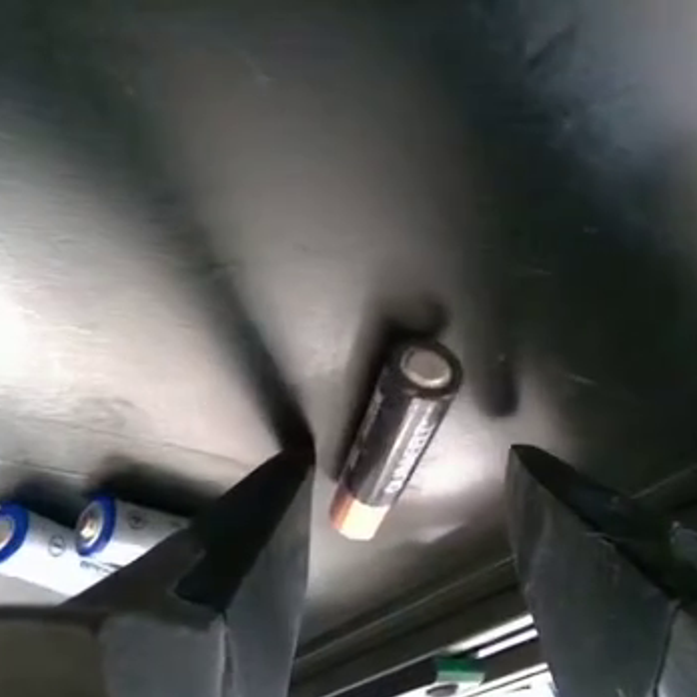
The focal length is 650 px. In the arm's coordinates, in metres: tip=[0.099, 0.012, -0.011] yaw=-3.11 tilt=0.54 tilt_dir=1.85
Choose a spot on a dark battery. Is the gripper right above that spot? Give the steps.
Dark battery: pixel (393, 435)
Going straight down, the gripper lands at: (406, 474)
Error right in the image: about -0.004 m
Error up in the image: about 0.019 m
Image right, in the arm's axes = (cos(yaw), sin(yaw)) = (cos(-3.11), sin(-3.11)) = (-1.000, -0.032)
Image up, in the arm's axes = (-sin(yaw), cos(yaw)) = (0.032, -1.000)
Move = error right * image right + error up * image up = -0.004 * (-1.000, -0.032) + 0.019 * (0.032, -1.000) = (0.005, -0.019) m
Goal = tip + move = (0.099, 0.012) + (0.005, -0.019) = (0.104, -0.007) m
Distance to move = sqrt(0.005^2 + (-0.019)^2) = 0.01965 m
Lined up (within 0.02 m)? 0.01965 < 0.02, so yes
